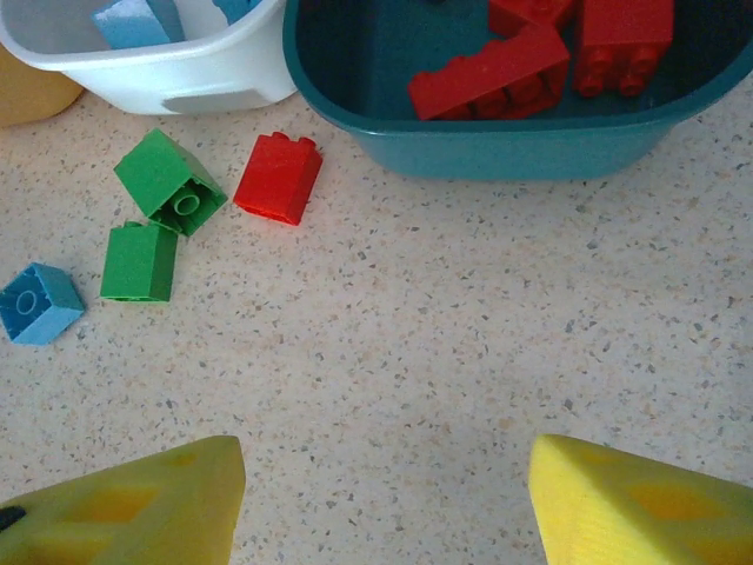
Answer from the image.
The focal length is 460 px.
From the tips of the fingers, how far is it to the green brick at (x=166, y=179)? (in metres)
0.188
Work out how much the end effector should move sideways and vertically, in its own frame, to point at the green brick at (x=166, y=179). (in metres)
left by 0.105, up by 0.021
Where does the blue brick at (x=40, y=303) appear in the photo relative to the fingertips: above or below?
above
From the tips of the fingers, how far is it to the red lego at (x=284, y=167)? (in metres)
0.169
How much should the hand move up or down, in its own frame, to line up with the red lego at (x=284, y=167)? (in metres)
up by 0.025
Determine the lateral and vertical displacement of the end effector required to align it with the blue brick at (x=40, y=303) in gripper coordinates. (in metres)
left by 0.181, down by 0.042
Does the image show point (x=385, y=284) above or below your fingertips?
above
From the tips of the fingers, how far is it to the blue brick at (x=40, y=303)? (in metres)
0.235
